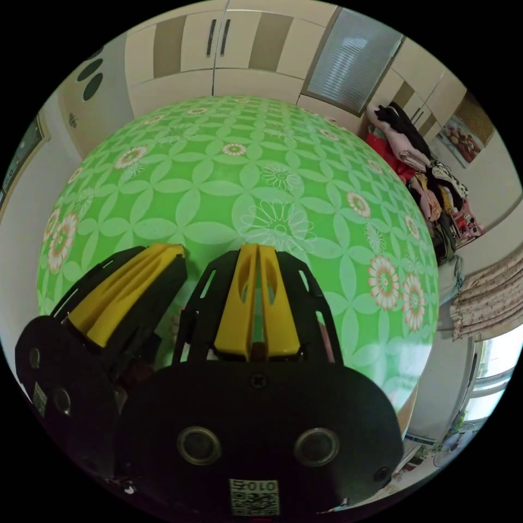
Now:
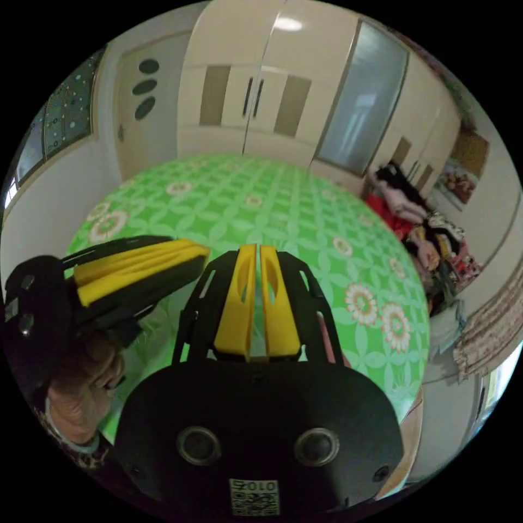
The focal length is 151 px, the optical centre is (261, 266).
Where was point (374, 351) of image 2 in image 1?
[394, 337]
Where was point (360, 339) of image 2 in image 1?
[383, 328]
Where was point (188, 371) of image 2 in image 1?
on the gripper
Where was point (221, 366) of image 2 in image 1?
on the gripper
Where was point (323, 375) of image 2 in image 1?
on the gripper
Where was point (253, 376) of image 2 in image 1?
on the gripper
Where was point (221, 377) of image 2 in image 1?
on the gripper
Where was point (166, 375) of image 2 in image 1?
on the gripper
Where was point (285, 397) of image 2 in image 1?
on the gripper
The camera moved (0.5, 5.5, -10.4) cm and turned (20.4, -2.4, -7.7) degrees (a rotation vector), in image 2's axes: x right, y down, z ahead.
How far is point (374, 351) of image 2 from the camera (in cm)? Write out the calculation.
In image 1: (394, 337)
Lens distortion: too large to triangulate
Depth ≈ 23.2 cm
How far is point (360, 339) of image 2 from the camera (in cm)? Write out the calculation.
In image 1: (383, 328)
Lens distortion: too large to triangulate
Depth ≈ 24.5 cm
